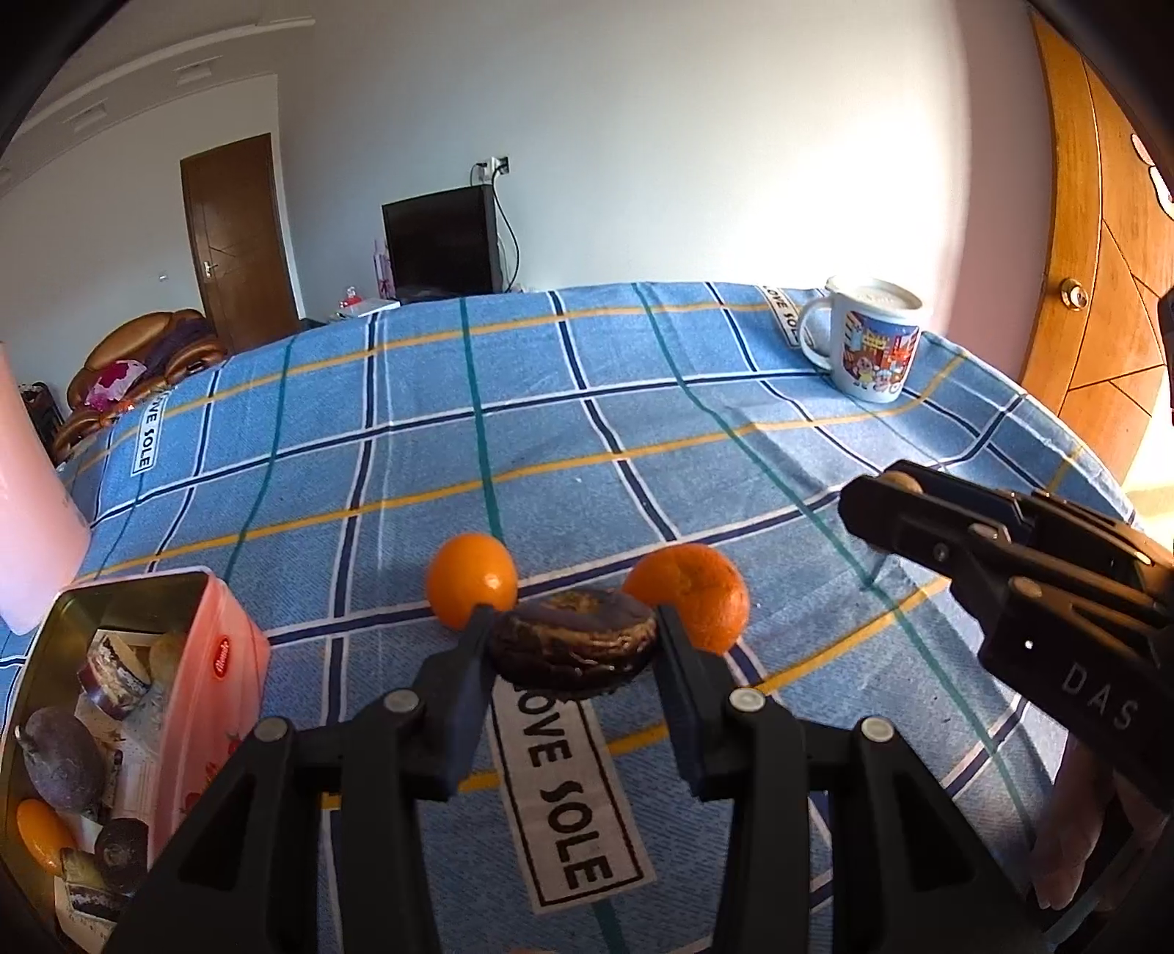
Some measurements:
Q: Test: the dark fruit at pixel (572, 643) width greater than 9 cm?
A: no
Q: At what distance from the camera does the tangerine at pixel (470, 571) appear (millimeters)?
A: ~161 mm
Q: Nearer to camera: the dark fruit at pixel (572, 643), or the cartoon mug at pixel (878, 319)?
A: the dark fruit
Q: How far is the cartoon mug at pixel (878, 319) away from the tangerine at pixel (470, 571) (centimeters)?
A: ~34.8 cm
